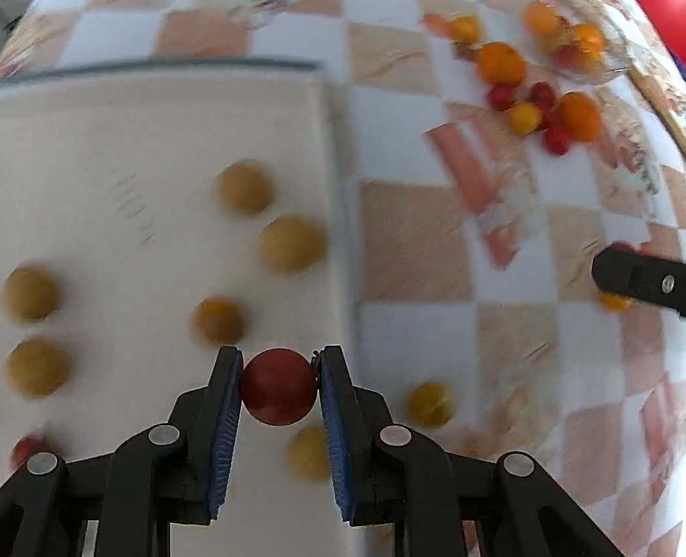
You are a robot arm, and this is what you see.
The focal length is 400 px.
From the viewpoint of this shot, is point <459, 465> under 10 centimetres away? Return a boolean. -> True
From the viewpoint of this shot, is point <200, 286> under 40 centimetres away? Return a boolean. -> True
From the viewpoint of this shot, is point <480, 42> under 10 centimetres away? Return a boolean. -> False
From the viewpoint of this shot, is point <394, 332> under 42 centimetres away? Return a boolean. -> True
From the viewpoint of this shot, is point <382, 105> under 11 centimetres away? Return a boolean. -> False
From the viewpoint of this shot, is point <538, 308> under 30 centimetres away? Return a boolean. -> True
